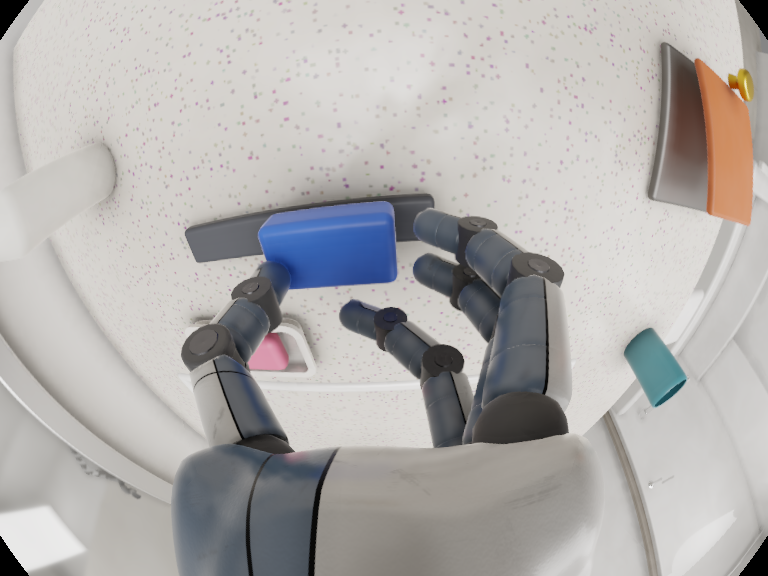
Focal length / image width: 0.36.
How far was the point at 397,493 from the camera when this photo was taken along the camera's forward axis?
0.026m

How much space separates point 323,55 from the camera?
0.111 m

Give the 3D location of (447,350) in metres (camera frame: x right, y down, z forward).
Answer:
(0.026, 0.026, 0.109)

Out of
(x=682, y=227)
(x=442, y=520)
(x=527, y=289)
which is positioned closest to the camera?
(x=442, y=520)

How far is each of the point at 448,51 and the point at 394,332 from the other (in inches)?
6.04

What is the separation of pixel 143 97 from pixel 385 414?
0.408 meters

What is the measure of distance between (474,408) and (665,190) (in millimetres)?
247

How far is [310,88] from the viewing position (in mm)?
123

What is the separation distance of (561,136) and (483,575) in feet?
0.664

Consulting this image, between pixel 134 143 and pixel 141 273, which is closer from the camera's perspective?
pixel 134 143

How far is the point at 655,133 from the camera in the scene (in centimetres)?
11.5

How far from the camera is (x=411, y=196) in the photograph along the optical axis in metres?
0.156

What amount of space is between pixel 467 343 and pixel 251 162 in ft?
0.753

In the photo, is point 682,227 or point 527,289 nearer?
point 527,289

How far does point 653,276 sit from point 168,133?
45.6 centimetres

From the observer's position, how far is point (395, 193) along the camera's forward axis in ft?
0.535

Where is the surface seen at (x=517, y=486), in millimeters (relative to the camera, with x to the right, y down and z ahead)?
(17, 25, 26)

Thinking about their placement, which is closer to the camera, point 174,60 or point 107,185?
point 174,60

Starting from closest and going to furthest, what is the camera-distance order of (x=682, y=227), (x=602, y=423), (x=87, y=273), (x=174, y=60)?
(x=174, y=60) < (x=682, y=227) < (x=87, y=273) < (x=602, y=423)

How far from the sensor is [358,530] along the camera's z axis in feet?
0.071

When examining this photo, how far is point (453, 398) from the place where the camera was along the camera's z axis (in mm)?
90

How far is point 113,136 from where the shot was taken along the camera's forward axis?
11.8 cm

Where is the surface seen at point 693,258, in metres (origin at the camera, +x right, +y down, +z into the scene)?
(0.375, -0.036, 0.178)
